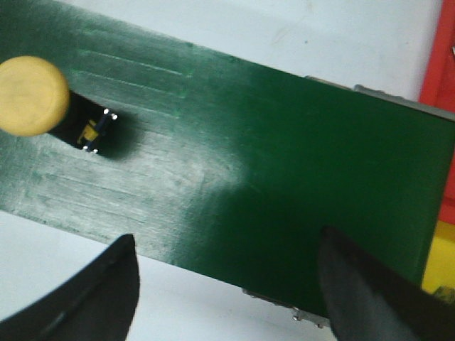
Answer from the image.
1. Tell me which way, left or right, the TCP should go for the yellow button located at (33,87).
Left
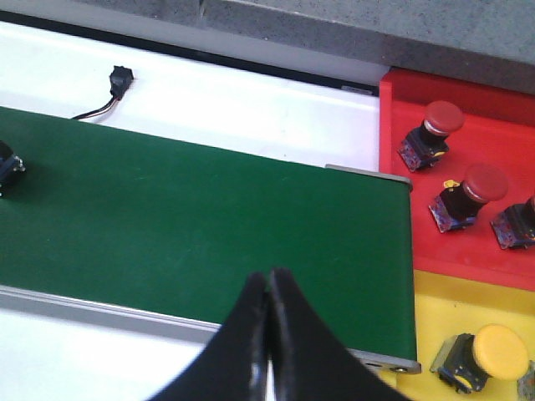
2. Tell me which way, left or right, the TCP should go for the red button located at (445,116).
Right
